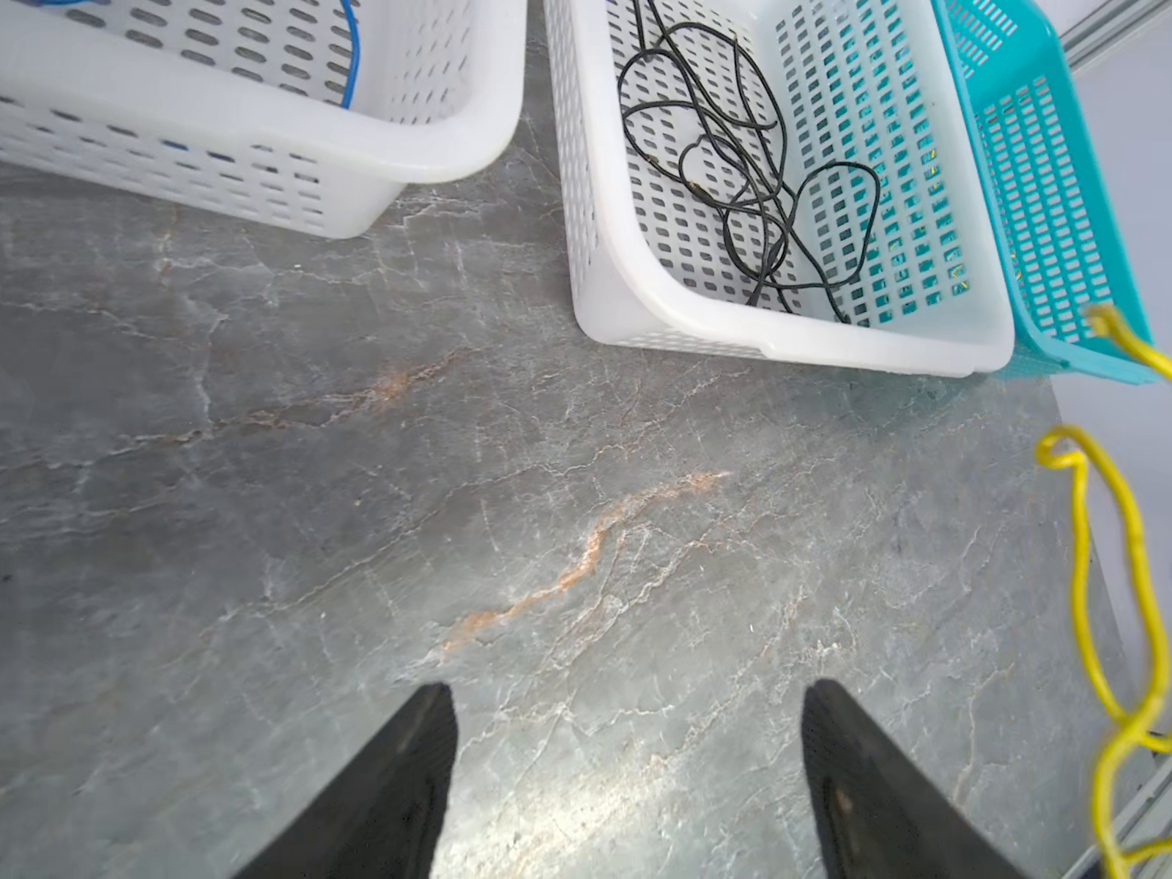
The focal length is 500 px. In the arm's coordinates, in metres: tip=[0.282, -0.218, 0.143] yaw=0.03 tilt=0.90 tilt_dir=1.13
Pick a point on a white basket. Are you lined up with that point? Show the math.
White basket: at (42, 86)
Where the gripper would land, going straight down: (455, 656)
Error right in the picture ≈ -0.111 m
Error up in the picture ≈ 0.107 m
Picture right, in the arm's axes = (cos(yaw), sin(yaw)) = (cos(0.03), sin(0.03)) = (1.000, 0.030)
Picture up, in the arm's axes = (-sin(yaw), cos(yaw)) = (-0.030, 1.000)
Move = error right · picture right + error up · picture up = -0.111 · (1.000, 0.030) + 0.107 · (-0.030, 1.000) = (-0.114, 0.104) m
New position = tip + move = (0.282, -0.218) + (-0.114, 0.104) = (0.168, -0.114) m
Distance to move = √((-0.114)² + 0.104²) = 0.154 m
Lined up (within 0.02 m)? 0.154 ≥ 0.02, so no
